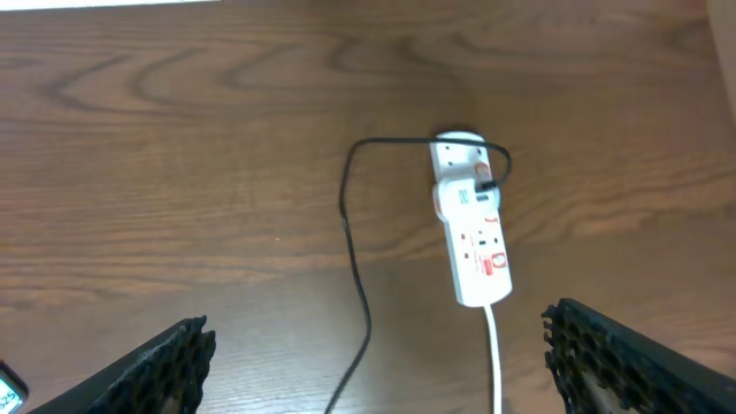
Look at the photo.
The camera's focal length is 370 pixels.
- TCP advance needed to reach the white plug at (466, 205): 30.1 centimeters
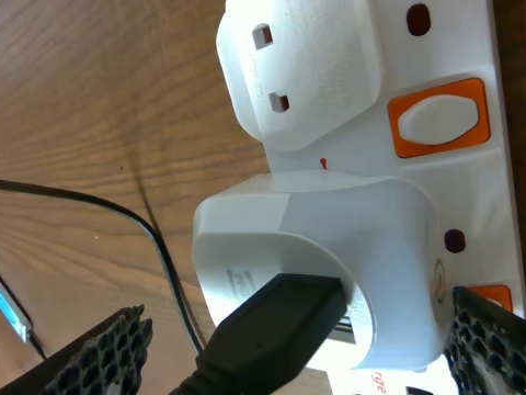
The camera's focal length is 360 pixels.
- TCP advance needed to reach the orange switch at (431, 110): 1.5 centimeters
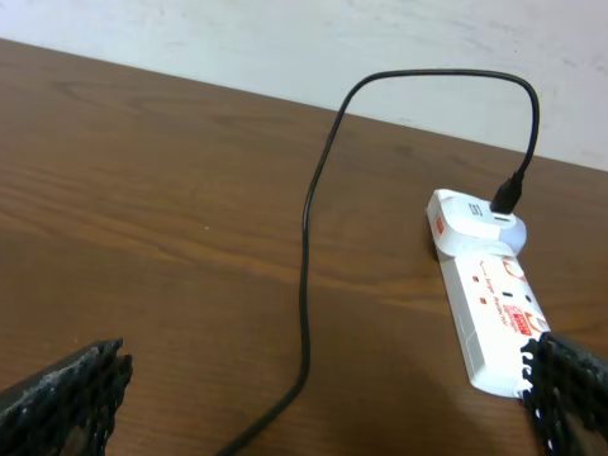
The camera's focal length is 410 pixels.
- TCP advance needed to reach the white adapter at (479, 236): 21.0 centimeters
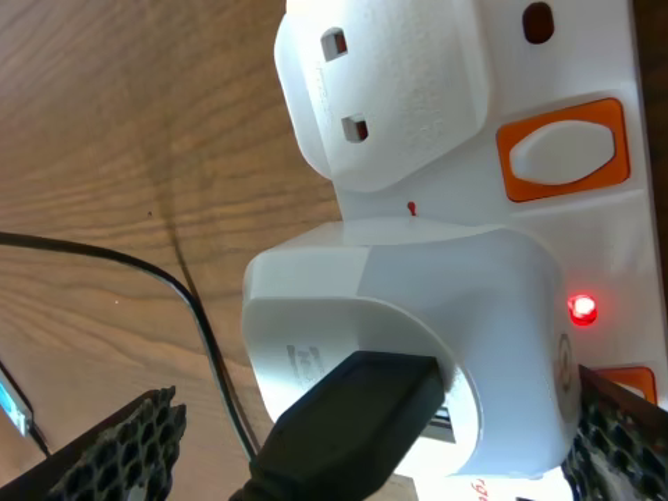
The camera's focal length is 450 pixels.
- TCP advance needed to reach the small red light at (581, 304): 0.6 centimeters
